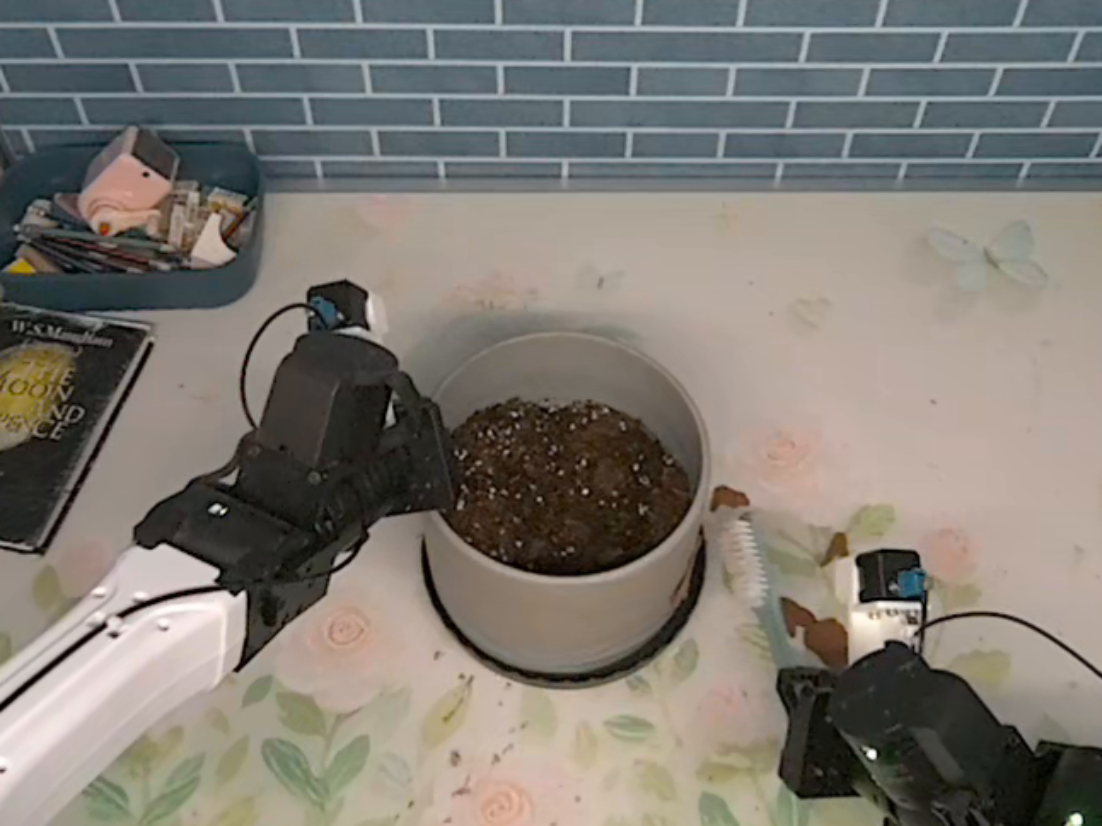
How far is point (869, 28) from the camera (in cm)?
112.5
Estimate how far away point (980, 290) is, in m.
1.166
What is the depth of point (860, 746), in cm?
62.7
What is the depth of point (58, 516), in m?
0.997
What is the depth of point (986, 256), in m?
1.188
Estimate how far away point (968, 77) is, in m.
1.171
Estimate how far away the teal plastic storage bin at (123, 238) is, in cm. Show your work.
Edge pixels: (123, 169), (123, 306)
True size ≈ 12.5 cm
Size in the image = 306 - 169 = 137 px
Focal length ≈ 1260 px
Depth = focal length · true size / size in the image = 1260 · 12.5 / 137 = 115.0 cm
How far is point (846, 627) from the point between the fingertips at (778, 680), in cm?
10.3
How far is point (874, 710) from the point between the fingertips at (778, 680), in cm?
20.9
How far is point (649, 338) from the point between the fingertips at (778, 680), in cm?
35.8
